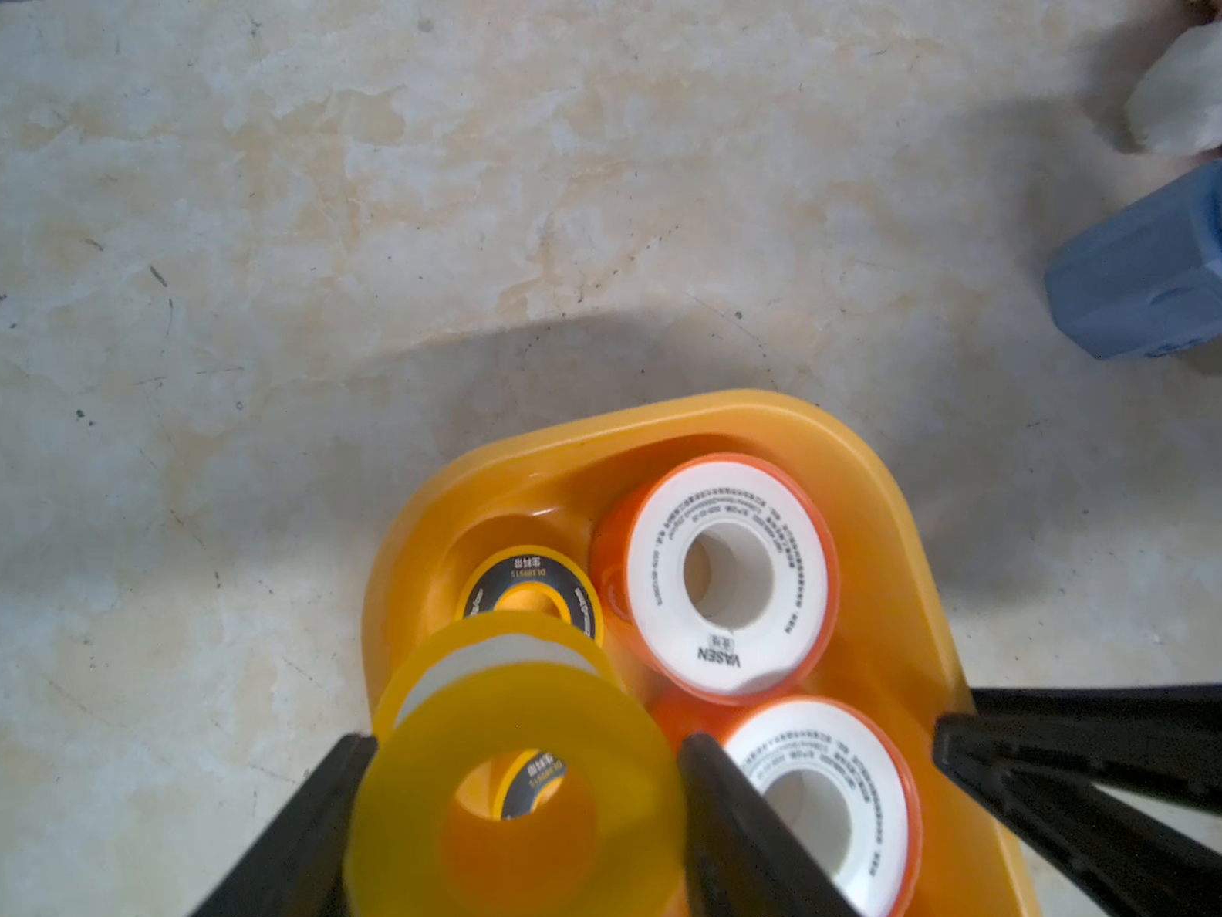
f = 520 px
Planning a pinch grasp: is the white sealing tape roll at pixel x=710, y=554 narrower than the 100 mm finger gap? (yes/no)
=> Yes.
